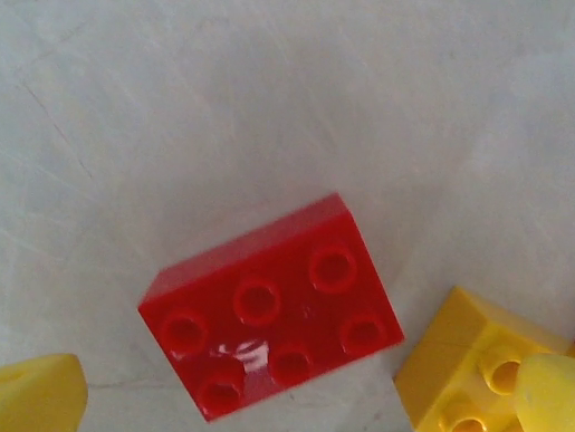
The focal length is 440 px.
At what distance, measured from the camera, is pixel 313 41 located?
94 millimetres

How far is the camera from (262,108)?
0.320 feet

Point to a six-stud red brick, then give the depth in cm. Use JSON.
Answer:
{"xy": [275, 316], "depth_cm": 9.0}

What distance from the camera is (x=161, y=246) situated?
10.6 cm

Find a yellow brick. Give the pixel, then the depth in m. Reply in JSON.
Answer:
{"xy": [453, 383], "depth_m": 0.097}

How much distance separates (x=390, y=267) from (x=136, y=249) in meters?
0.06

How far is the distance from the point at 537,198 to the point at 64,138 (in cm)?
11.2

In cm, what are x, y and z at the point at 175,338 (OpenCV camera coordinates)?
(-2.2, 2.5, 8.9)

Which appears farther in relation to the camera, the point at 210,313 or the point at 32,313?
the point at 32,313

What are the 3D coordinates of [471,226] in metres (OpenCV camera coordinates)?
(0.045, 0.002, 0.106)

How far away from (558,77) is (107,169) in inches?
4.13

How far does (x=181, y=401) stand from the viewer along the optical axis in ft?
0.39

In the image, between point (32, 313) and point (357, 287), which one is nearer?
point (357, 287)

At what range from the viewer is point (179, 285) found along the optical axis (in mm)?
90

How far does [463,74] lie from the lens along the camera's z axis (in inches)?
3.81

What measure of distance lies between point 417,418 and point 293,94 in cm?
8.0

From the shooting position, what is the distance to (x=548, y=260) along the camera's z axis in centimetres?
11.0

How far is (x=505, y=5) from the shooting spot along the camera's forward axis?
0.09 meters
